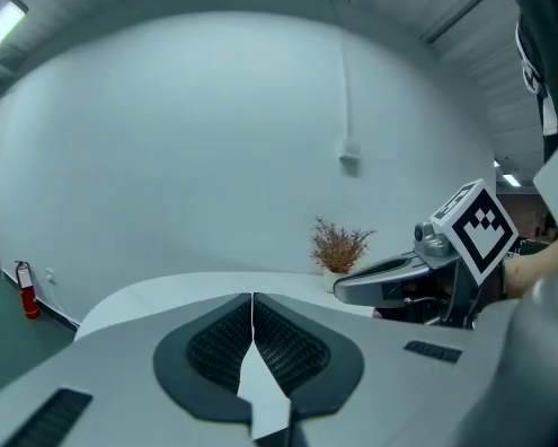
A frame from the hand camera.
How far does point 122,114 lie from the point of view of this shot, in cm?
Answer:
about 54.8 cm
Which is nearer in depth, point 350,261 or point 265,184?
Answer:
point 350,261
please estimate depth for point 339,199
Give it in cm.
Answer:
about 78.2 cm
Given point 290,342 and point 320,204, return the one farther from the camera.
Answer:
point 320,204
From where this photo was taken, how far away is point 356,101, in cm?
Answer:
about 73.7 cm
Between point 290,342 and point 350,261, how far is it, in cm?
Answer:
about 61.0 cm
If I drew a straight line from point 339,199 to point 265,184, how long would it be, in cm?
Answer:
about 35.0 cm
